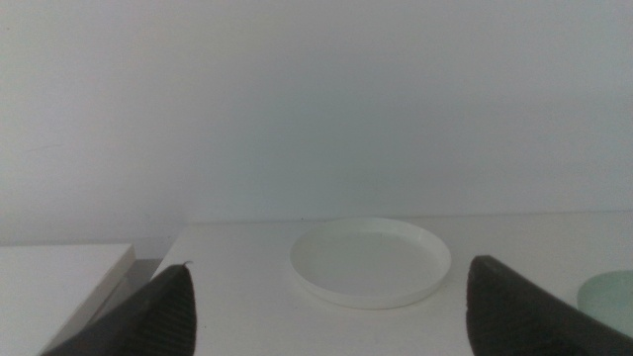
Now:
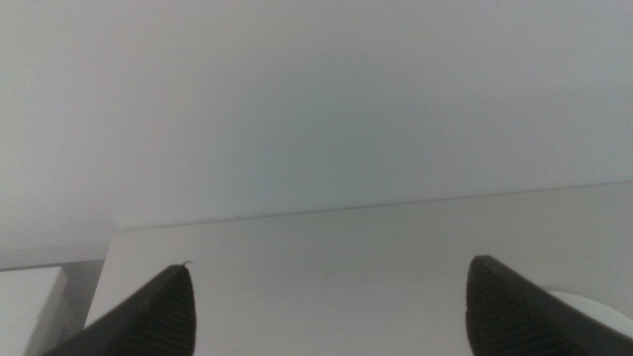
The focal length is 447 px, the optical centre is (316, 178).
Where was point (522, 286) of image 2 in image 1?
on the gripper
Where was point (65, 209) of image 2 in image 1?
[143, 194]
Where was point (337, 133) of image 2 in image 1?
[403, 126]
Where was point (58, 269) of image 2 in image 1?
[128, 244]
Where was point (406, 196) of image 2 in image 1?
[475, 205]
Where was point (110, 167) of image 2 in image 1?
[190, 151]
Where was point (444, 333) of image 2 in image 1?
hidden
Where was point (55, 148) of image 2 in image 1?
[147, 128]
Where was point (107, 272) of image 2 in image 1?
[172, 248]
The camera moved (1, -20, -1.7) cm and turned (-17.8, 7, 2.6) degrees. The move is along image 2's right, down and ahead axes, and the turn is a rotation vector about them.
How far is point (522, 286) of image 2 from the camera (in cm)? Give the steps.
Match in image 1: it moves with the camera, so can't triangulate
Estimated depth ~ 9.8 cm
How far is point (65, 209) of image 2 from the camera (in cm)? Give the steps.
Match in image 1: (143, 194)
Lens distortion: small
With the camera's turn undone = (143, 194) rotated by (17.8, -7, -2.6) degrees = (66, 59)
Parallax in y = 59 - 209 = -150 px
Pixels from centre = 59 - 178 = -119 px
Depth = (focal length * move down - pixels from centre * move ahead) / parallax = (447 * (-20) - (-119) * (-1.7)) / (-150) = (-8940 - 202.3) / (-150) = -9142.3 / (-150) = 60.9 cm
